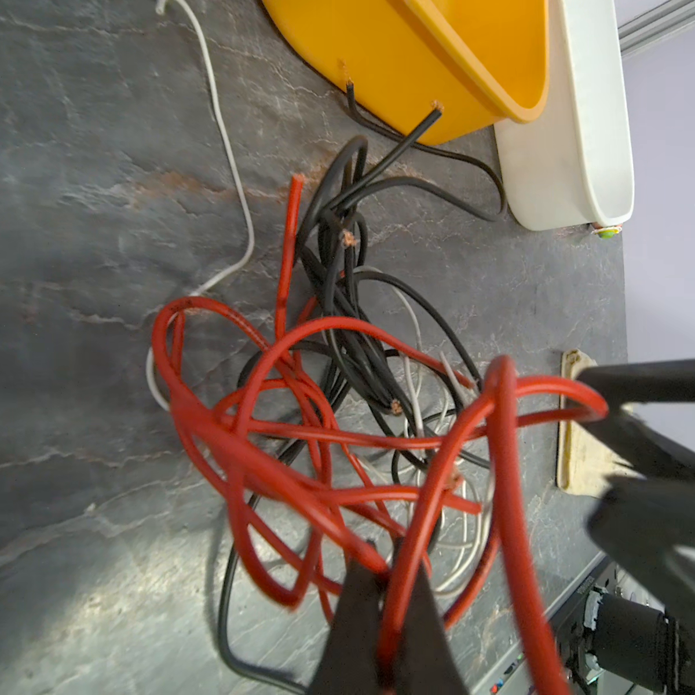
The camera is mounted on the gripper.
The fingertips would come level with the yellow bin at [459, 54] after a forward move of 4.5 in.
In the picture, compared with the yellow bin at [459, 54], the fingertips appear lower.
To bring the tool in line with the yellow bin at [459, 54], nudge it right.
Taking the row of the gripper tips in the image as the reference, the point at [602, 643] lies below it.
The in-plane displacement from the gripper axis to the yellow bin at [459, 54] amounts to 1.3 in right and 4.4 in up.
